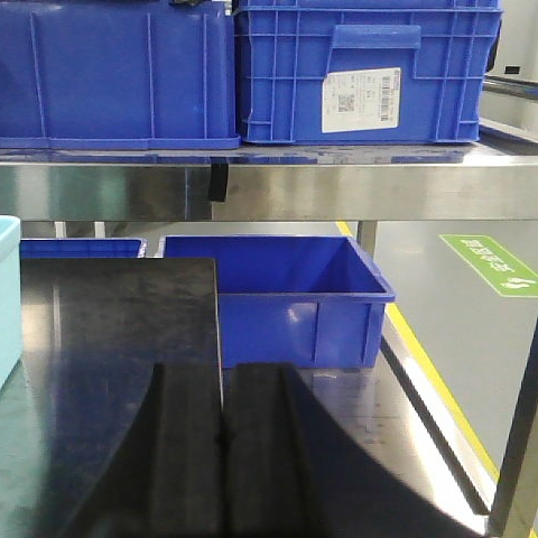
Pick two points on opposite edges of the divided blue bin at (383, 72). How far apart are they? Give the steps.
Actual span ≈ 30.2 cm
Endpoints: (238, 72), (484, 72)
Apparent span = 484 - 238 = 246 px
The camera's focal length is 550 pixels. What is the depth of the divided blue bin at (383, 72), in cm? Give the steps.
Distance = focal length · actual span / apparent span = 550 · 30.2 / 246 = 67.5 cm
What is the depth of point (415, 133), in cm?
71.1
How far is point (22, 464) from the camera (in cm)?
30.6
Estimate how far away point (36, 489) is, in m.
0.288
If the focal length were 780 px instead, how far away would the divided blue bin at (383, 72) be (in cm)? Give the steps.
Distance = focal length · actual span / apparent span = 780 · 30.2 / 246 = 95.8 cm
